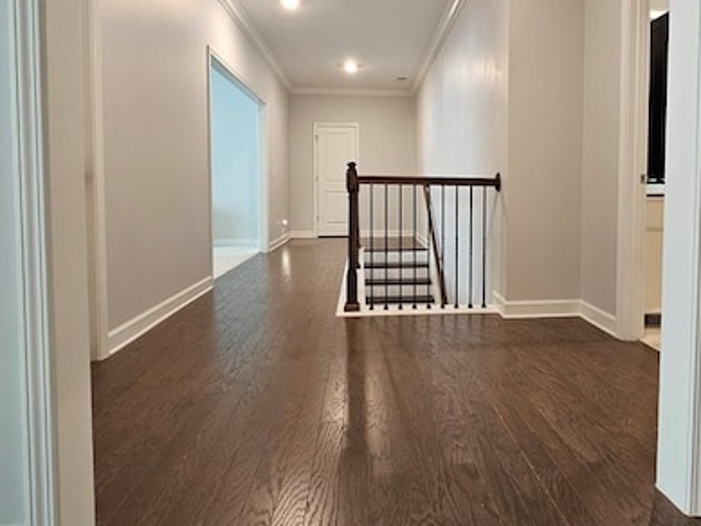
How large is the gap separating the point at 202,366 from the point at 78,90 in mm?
1473

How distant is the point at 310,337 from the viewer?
2727 millimetres

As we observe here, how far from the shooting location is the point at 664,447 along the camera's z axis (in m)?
1.21

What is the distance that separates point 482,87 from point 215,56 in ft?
7.27

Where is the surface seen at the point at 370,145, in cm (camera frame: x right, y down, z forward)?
(40, -209, 820)

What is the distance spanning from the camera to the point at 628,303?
2426 mm

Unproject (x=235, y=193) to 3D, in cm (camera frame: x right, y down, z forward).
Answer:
(-174, -114, 781)

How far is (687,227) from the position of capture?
3.42 feet

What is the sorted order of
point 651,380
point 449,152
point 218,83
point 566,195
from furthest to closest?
point 218,83, point 449,152, point 566,195, point 651,380

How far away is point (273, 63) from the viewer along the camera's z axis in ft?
21.0

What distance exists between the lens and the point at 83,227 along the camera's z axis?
119cm

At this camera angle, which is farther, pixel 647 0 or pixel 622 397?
pixel 647 0

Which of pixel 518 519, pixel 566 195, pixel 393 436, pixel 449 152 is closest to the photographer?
pixel 518 519

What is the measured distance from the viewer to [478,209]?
12.8 feet

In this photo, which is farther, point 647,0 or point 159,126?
point 159,126

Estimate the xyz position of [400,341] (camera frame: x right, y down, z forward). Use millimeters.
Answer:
(290, 401, 2586)

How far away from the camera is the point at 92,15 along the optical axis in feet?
7.35

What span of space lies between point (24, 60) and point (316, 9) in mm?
4127

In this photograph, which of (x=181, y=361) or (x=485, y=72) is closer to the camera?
(x=181, y=361)

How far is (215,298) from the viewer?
12.5 ft

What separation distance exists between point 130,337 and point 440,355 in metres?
1.62

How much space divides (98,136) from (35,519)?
5.59 feet

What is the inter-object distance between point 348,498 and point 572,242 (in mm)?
2207
